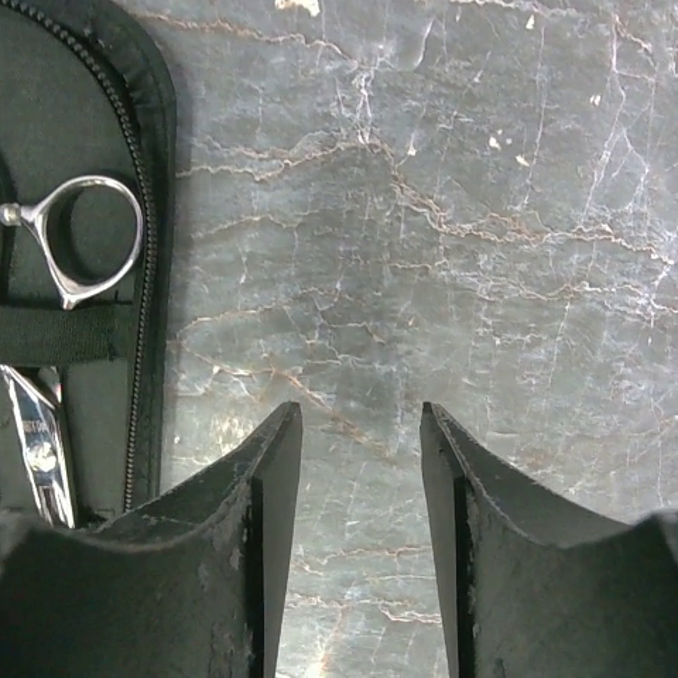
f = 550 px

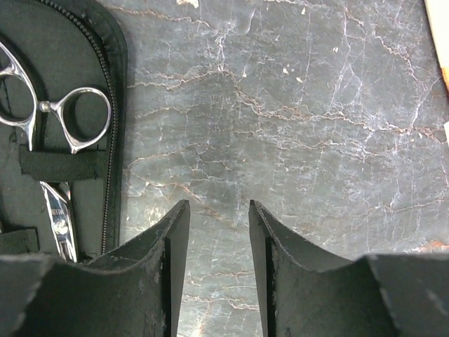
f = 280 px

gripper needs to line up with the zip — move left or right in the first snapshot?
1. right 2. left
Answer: 2. left
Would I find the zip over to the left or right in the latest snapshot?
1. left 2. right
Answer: 1. left
